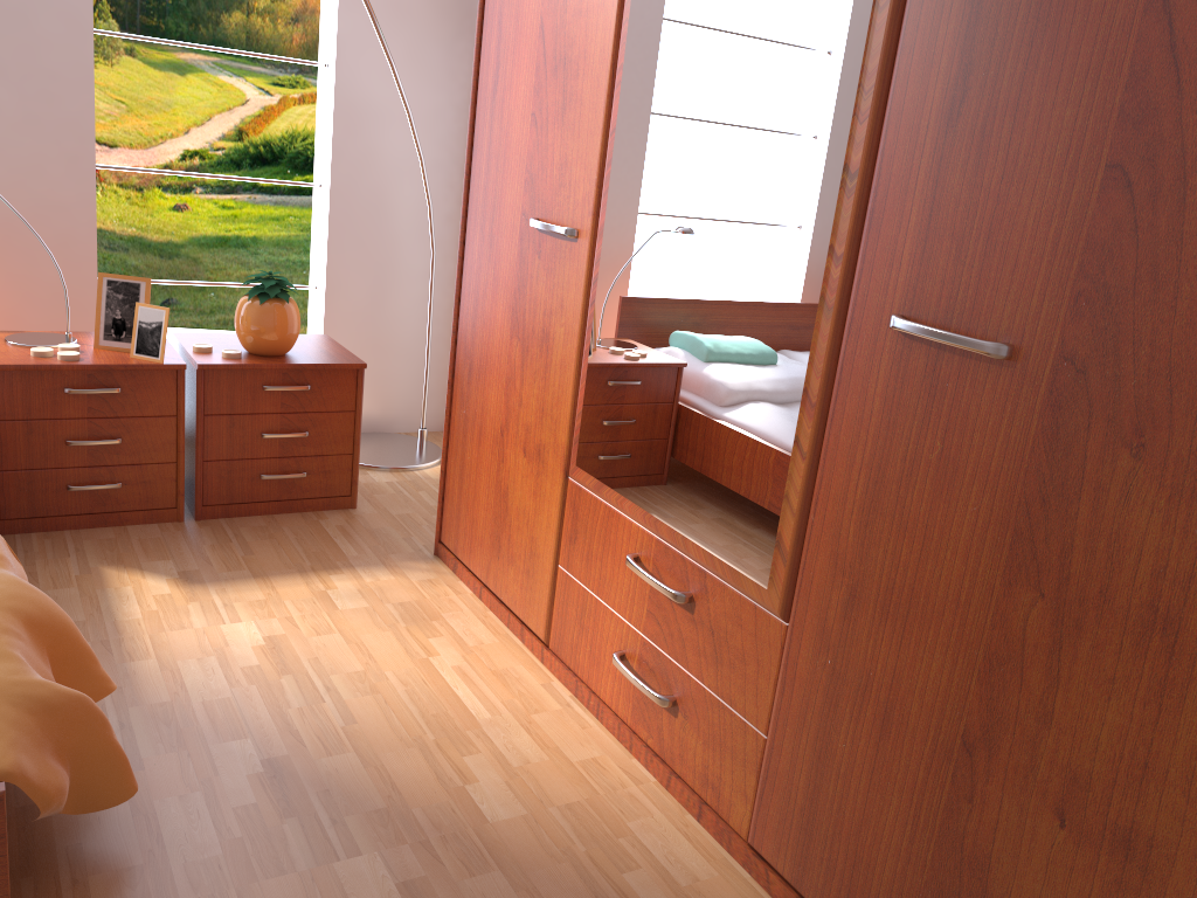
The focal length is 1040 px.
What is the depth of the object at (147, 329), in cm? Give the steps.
Endpoints: (153, 305), (146, 360)
Actual size ~ 13.7 cm
Size in pixels = sqrt((153 - 146)**2 + (360 - 305)**2) = 55 px
Depth = focal length * actual size / size in pixels = 1040 * 13.7 / 55 = 259.1 cm
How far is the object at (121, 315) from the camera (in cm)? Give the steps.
Endpoints: (123, 275), (123, 350)
Actual size ~ 19.0 cm
Size in pixels = 350 - 275 = 75 px
Depth = focal length * actual size / size in pixels = 1040 * 19.0 / 75 = 263.5 cm
